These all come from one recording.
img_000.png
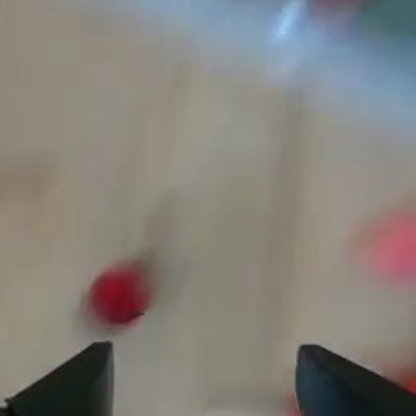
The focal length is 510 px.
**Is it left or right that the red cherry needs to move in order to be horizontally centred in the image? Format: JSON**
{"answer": "right"}

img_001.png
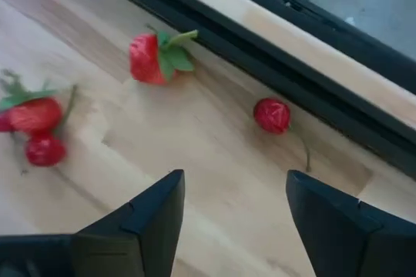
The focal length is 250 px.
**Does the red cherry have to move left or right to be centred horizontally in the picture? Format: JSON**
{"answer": "right"}

